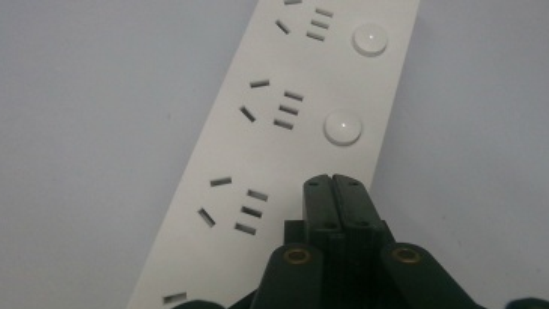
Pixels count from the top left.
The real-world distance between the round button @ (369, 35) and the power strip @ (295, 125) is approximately 5 centimeters.
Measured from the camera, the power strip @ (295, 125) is 13 centimeters away.
